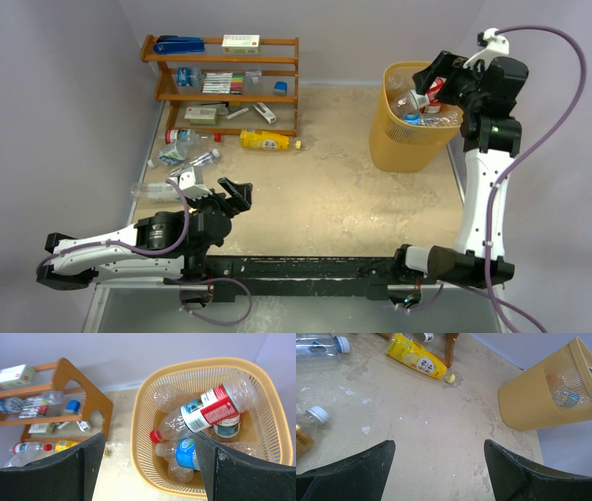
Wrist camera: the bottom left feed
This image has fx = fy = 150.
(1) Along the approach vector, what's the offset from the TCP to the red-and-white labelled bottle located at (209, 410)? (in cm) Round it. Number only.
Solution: 10
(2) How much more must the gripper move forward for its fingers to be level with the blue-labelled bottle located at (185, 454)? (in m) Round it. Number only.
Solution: 0.05
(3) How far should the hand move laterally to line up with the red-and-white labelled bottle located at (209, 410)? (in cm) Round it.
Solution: 11 right
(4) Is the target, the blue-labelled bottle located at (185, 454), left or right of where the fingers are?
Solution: right
